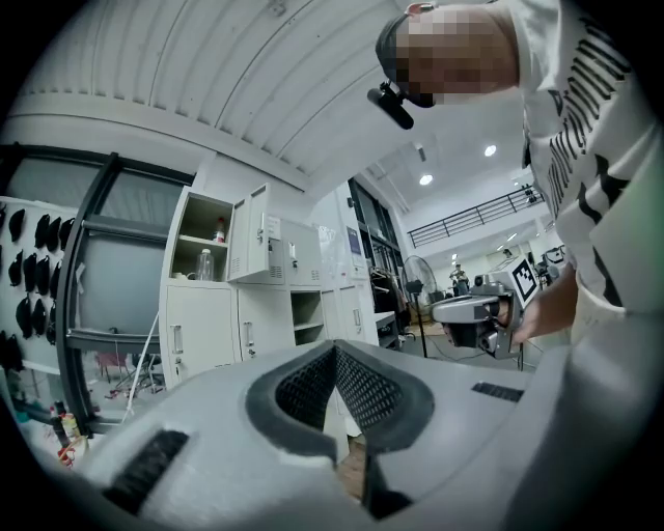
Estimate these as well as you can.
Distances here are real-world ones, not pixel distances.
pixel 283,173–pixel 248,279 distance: 4.7 feet
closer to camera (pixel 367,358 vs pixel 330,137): pixel 367,358
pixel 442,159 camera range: 13.1 feet
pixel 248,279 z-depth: 2.3 feet
